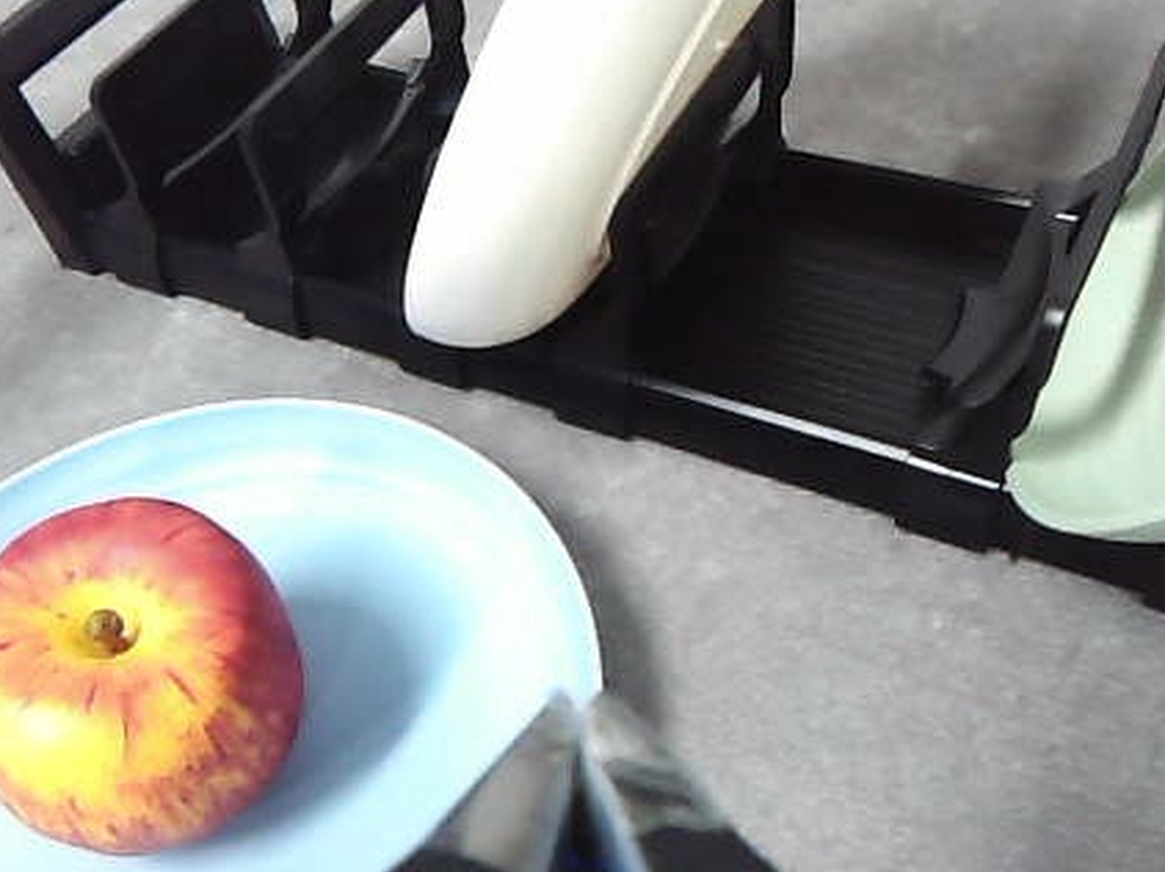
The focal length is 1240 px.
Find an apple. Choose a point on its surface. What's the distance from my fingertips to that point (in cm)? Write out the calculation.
Where the fingertips would meet: pixel (589, 791), depth ≈ 12.3 cm
Apple: pixel (122, 671), depth ≈ 24.4 cm
Forward = object depth - fingertip depth = 24.4 - 12.3 = 12.1 cm
Right of the fingertips ≈ -9.0 cm
Down from the fingertips ≈ 0.5 cm
Distance = √(forward² + right² + down²) = √(12.1² + (-9.0)² + 0.5²) = 15.1 cm
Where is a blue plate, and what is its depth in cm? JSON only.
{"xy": [418, 583], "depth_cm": 31.8}
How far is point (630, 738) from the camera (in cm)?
12.0
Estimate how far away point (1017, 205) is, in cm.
35.3
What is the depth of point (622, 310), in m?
0.319
